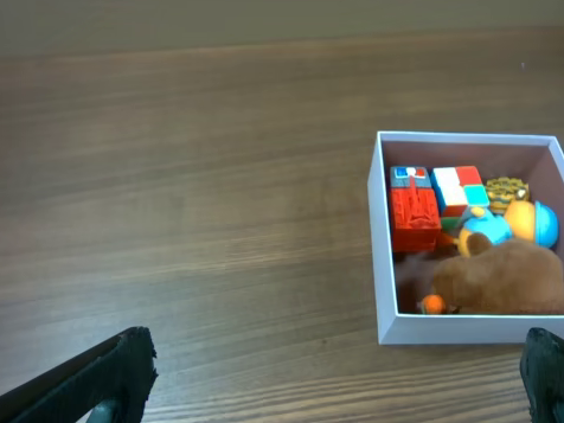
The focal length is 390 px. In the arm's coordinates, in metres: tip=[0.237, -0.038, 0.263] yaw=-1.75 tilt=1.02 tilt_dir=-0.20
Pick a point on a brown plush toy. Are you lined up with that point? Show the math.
Brown plush toy: pixel (506, 281)
Spot straight below the gripper: (323, 421)
Gap right in the image ≈ 0.148 m
Gap up in the image ≈ 0.099 m
Image right, in the arm's axes = (cos(yaw), sin(yaw)) = (cos(-1.75), sin(-1.75)) = (-0.178, -0.984)
Image up, in the arm's axes = (-sin(yaw), cos(yaw)) = (0.984, -0.178)
Move = gap right × image right + gap up × image up = 0.148 × (-0.178, -0.984) + 0.099 × (0.984, -0.178) = (0.071, -0.163) m
Goal = tip + move = (0.237, -0.038) + (0.071, -0.163) = (0.308, -0.201) m
Distance to move = √(0.071² + (-0.163)²) = 0.178 m
Lined up (within 0.02 m)? 0.178 ≥ 0.02, so no
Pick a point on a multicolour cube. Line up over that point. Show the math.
Multicolour cube: pixel (459, 186)
Spot straight below the gripper: (323, 421)
Gap right in the image ≈ 0.136 m
Gap up in the image ≈ 0.218 m
Image right, in the arm's axes = (cos(yaw), sin(yaw)) = (cos(-1.75), sin(-1.75)) = (-0.178, -0.984)
Image up, in the arm's axes = (-sin(yaw), cos(yaw)) = (0.984, -0.178)
Move = gap right × image right + gap up × image up = 0.136 × (-0.178, -0.984) + 0.218 × (0.984, -0.178) = (0.190, -0.173) m
Goal = tip + move = (0.237, -0.038) + (0.190, -0.173) = (0.427, -0.211) m
Distance to move = √(0.190² + (-0.173)²) = 0.257 m
Lined up before moving (within 0.02 m)? 0.257 ≥ 0.02, so no
